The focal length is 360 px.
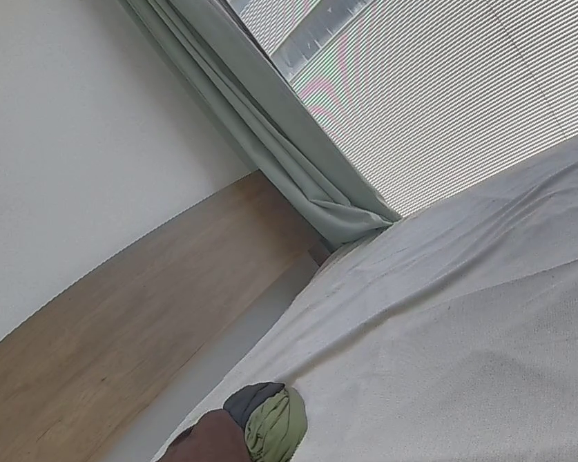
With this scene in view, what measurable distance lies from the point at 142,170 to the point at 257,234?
0.471 metres

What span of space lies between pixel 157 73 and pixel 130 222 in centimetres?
71.5

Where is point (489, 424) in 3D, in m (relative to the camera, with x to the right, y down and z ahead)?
(0.174, 0.170, 0.253)

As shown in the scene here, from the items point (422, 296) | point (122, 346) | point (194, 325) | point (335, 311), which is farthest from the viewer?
point (194, 325)

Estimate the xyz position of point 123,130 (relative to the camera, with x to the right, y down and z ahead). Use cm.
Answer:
(-61.0, -37.2, 129.9)

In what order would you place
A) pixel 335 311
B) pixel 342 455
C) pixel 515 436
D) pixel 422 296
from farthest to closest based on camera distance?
1. pixel 335 311
2. pixel 422 296
3. pixel 342 455
4. pixel 515 436

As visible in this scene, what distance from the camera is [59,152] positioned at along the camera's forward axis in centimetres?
113.5

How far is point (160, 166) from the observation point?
51.81 inches

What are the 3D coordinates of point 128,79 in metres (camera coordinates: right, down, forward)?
(-0.659, -0.612, 1.407)

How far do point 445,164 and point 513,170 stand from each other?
0.960 feet

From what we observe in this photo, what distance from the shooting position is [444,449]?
266 millimetres

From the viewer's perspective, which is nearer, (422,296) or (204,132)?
(422,296)

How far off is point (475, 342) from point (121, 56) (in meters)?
1.654

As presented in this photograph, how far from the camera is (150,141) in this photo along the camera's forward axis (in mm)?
1343

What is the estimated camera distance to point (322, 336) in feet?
2.429

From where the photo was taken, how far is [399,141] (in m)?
1.222

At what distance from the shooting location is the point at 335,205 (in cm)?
133.1

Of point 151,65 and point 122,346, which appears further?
point 151,65

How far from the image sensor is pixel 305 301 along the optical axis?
1104 mm

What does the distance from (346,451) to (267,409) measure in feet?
0.638

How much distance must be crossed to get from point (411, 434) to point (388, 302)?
0.362 m

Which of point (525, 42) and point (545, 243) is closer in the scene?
point (545, 243)

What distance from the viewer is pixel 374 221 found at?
1284 mm
